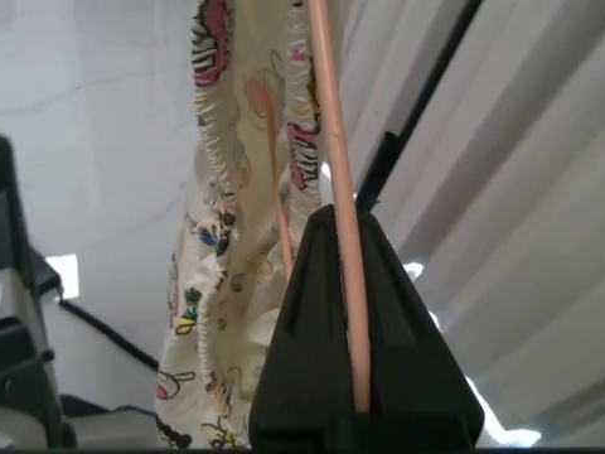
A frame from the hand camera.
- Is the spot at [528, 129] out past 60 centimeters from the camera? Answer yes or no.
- Yes
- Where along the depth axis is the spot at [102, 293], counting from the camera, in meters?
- Depth: 1.148 meters.
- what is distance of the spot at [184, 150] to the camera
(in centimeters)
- Maybe 162.1 centimeters.
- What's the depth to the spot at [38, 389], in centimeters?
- Close to 32.9 centimeters.
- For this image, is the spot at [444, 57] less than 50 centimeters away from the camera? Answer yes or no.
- No
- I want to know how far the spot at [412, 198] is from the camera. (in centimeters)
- Estimated at 131.8 centimeters.
